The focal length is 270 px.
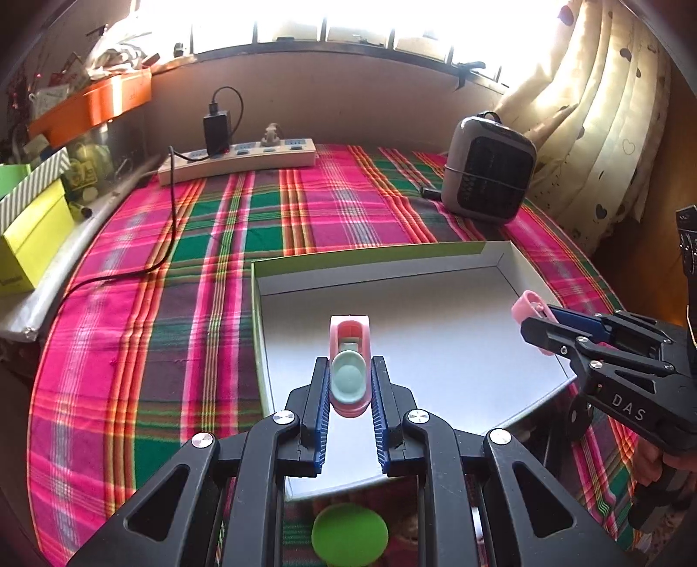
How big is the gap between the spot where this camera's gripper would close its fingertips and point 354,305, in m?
0.07

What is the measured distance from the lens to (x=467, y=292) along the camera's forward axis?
22.3 cm

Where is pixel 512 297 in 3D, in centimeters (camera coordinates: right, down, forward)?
(16.0, 0.0, 22.7)

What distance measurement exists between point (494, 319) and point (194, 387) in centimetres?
23.5

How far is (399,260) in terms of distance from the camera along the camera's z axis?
20.9cm

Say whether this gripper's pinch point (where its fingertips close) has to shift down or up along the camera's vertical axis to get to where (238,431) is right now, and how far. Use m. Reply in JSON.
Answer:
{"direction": "down", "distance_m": 0.043}

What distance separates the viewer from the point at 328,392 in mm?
98

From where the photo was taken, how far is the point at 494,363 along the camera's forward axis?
179mm

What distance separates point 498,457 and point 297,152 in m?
0.41

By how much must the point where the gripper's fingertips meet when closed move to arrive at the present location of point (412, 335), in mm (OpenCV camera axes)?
(46, -7, 57)

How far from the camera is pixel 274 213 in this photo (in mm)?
271

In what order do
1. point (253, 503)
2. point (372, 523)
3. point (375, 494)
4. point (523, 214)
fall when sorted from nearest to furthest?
1. point (253, 503)
2. point (372, 523)
3. point (375, 494)
4. point (523, 214)

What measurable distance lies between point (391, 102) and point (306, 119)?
0.595 ft

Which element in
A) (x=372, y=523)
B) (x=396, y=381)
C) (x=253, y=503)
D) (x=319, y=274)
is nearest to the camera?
(x=253, y=503)

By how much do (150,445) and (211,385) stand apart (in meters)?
0.06

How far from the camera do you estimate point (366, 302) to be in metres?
0.20

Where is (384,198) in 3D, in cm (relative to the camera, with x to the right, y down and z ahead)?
(4.5, -12.4, 32.2)

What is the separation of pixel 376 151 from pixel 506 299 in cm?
37.8

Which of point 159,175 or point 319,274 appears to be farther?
point 159,175

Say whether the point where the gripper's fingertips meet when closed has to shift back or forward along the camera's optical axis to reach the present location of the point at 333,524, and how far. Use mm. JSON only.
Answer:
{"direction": "back", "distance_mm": 46}

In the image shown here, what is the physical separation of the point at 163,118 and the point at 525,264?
0.67 meters

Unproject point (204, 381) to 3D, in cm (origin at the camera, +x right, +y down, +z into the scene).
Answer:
(-9.2, 5.4, 14.9)

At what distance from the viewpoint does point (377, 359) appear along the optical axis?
0.377ft

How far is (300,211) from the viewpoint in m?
0.28

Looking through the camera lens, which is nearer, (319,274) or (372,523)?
(372,523)

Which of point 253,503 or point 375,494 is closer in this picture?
point 253,503

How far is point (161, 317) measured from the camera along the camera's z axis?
0.17 metres
